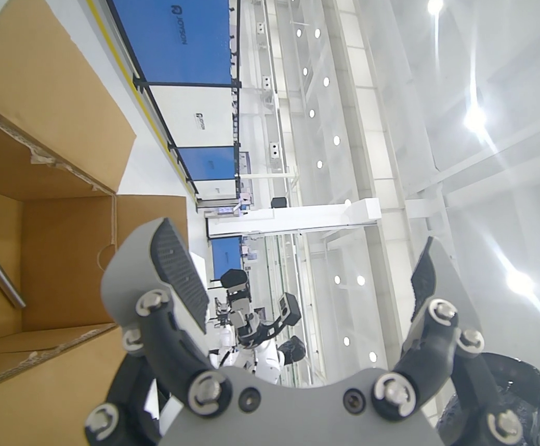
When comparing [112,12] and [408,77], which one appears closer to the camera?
[112,12]

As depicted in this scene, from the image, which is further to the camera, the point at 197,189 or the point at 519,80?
the point at 197,189

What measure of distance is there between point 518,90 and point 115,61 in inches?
190.83

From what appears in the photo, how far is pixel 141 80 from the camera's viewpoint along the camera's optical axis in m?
2.643

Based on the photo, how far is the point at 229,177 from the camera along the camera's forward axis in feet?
16.135

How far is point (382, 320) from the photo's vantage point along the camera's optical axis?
5260 mm

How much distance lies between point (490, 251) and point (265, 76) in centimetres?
720.1

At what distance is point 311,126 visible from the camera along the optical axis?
7.690 m

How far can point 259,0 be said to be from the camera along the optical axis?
7.306m

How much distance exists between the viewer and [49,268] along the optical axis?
0.444m

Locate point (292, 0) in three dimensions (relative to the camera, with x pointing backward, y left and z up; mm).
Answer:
(-7695, -663, 7133)

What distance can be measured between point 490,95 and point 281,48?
663.2 centimetres

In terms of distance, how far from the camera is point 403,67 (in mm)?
4668

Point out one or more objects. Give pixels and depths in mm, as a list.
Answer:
- open box (51,86): 283 mm

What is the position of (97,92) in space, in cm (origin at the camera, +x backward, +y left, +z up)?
(-36.1, 23.8, 18.0)

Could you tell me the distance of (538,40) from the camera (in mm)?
2525

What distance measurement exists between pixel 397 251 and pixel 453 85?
3178mm

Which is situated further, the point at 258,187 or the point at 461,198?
the point at 258,187
